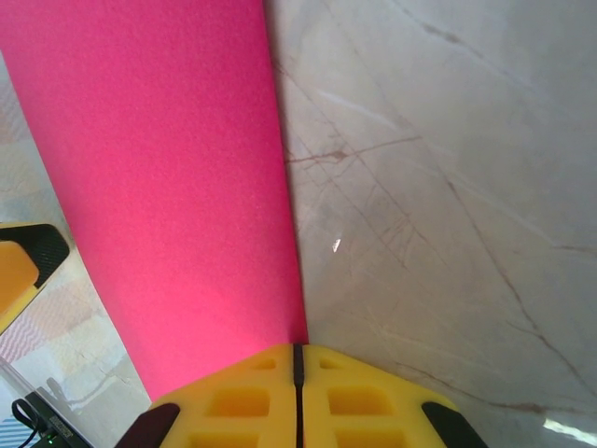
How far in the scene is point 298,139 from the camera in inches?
2.65

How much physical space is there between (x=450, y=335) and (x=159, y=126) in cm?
7.3

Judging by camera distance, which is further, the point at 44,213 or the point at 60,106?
the point at 44,213

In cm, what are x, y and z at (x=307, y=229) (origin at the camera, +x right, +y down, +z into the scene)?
(0.3, 0.1, 7.5)

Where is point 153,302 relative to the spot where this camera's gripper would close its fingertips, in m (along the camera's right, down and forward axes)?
(-0.048, -0.009, 0.029)

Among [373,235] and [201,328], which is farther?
[201,328]

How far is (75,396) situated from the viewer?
0.993ft

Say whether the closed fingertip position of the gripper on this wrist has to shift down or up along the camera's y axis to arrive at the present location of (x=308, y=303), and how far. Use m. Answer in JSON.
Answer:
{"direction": "up", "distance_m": 0.017}

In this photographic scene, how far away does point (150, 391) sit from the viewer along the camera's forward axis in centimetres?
16.9

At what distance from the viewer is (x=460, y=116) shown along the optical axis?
0.164ft

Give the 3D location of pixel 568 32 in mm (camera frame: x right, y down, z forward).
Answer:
(30, -21, 40)

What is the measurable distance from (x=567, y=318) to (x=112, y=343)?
0.191 metres

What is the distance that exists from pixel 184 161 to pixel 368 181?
42 millimetres

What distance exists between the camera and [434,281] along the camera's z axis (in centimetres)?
6.3

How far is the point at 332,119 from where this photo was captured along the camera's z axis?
0.202 ft

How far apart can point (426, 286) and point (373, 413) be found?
2.7 centimetres

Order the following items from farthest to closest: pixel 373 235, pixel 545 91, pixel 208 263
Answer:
pixel 208 263 → pixel 373 235 → pixel 545 91

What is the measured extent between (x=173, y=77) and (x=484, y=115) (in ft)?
0.186

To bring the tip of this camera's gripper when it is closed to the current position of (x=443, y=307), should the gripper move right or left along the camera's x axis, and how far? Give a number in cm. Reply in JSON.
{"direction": "right", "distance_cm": 2.5}

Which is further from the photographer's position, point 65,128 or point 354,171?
point 65,128

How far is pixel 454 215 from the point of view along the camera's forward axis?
0.056 m

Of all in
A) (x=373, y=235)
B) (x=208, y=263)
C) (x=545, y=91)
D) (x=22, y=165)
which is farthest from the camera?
(x=22, y=165)

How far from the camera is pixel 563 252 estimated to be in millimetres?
49

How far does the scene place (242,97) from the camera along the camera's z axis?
66 millimetres

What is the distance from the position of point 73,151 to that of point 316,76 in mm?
83

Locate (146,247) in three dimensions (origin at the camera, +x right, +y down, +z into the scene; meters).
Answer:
(-0.043, 0.007, 0.107)

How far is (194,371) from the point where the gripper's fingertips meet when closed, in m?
0.053
